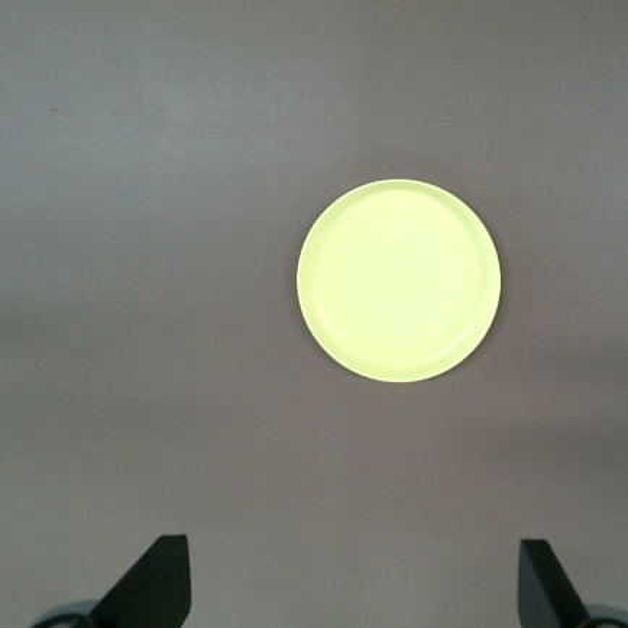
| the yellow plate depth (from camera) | 52 cm. |
